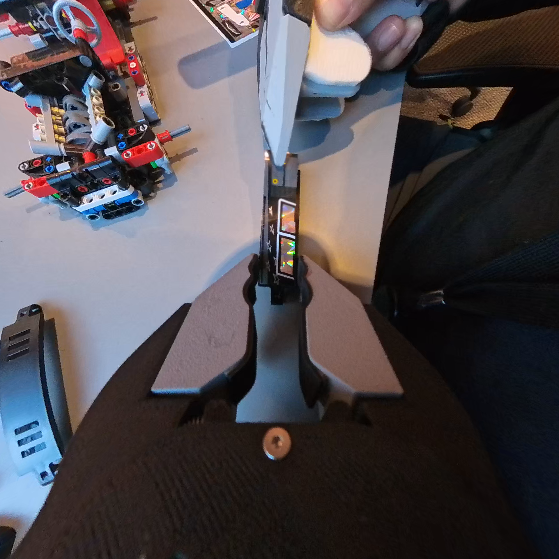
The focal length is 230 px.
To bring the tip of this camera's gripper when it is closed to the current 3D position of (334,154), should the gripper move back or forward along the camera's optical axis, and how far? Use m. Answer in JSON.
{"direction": "forward", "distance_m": 0.024}

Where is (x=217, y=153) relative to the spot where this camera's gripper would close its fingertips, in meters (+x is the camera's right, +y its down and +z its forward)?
(-0.048, -0.082, 0.029)

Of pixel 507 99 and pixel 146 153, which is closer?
pixel 146 153

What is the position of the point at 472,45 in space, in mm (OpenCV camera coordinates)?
(175, -212, 212)

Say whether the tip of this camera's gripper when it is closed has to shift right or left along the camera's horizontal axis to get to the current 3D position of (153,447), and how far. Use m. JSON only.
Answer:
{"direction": "left", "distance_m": 0.026}

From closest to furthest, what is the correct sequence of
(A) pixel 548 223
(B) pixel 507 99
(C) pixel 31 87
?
(A) pixel 548 223, (C) pixel 31 87, (B) pixel 507 99

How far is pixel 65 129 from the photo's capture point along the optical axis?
154mm

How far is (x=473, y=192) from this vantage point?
0.470 ft

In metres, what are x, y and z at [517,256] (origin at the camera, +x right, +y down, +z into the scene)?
(0.107, -0.010, 0.106)

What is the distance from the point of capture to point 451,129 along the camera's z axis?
25.9 centimetres

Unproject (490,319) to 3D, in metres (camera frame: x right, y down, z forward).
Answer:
(0.105, 0.020, 0.117)

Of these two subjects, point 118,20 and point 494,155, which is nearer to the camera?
point 494,155

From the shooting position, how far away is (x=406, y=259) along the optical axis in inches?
6.39

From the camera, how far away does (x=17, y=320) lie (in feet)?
0.475

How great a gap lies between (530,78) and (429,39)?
13.9 centimetres

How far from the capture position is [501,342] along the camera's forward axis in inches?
4.38

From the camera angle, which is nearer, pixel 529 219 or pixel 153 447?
pixel 153 447

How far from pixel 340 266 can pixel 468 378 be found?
0.292ft

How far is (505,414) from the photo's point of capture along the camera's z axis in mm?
105

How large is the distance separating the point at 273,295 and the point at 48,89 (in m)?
0.198

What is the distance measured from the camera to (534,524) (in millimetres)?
94

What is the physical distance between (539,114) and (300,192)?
0.149m

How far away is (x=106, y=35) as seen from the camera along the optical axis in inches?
6.83

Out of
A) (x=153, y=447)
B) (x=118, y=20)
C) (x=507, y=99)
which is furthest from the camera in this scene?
(x=507, y=99)

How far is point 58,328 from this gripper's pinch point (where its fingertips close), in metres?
0.151

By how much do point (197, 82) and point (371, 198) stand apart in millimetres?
177

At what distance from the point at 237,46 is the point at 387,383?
28.3 centimetres
